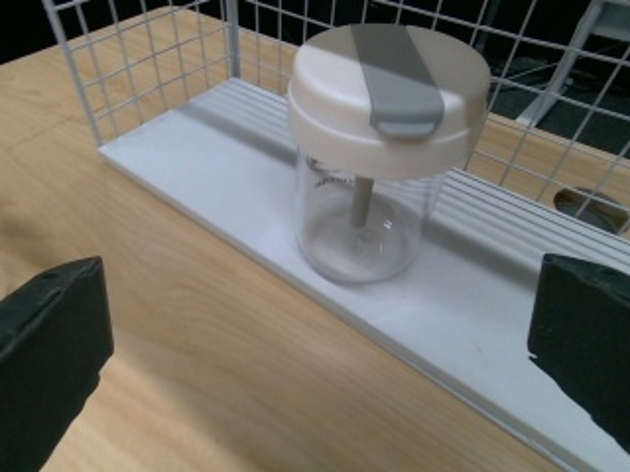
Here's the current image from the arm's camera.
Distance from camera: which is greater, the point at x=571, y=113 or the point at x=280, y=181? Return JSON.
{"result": "point at x=571, y=113"}

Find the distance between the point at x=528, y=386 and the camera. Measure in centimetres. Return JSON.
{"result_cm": 20.2}

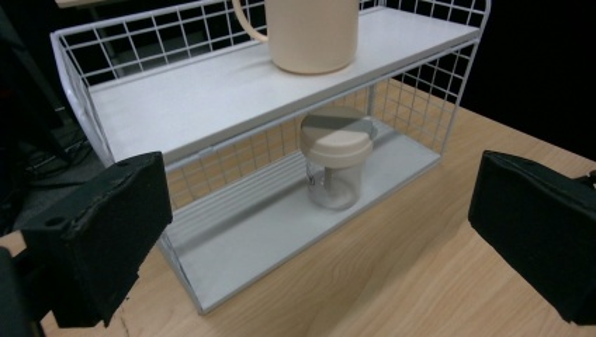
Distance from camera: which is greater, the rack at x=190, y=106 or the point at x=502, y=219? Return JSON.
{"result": "rack at x=190, y=106"}

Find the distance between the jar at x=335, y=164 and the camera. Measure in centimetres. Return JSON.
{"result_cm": 32.5}

